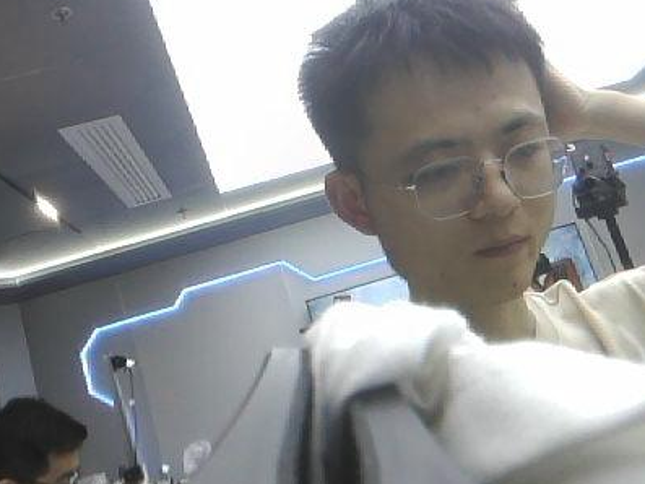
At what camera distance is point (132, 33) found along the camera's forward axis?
9.635ft

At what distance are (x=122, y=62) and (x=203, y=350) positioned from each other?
2370 mm

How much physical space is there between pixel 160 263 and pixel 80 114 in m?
2.06

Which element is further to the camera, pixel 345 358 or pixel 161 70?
pixel 161 70

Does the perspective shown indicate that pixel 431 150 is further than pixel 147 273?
No

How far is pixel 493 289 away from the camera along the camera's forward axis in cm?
55.7

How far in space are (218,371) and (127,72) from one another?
7.583 feet

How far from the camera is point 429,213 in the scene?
0.53m

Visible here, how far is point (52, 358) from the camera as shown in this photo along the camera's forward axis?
522.0 centimetres

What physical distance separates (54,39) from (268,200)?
2541 mm

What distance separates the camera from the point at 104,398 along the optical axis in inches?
202.24

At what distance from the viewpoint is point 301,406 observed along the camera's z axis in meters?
0.10

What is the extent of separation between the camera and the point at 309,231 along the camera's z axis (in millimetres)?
5426

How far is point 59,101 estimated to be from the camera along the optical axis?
10.852 ft

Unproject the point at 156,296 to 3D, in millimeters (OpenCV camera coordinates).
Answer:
(-1085, 355, 5299)

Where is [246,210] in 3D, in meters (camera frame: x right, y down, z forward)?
(-0.503, -0.210, 5.280)

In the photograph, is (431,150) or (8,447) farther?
(8,447)
